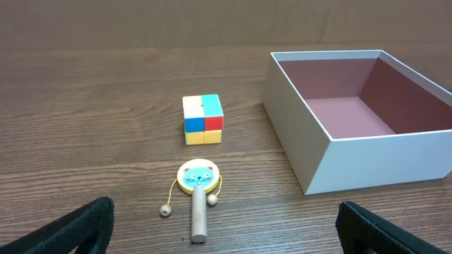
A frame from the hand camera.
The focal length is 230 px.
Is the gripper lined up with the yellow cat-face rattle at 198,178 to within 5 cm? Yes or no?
no
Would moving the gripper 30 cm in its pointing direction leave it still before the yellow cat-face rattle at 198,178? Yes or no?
no
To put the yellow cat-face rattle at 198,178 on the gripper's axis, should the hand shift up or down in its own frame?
down
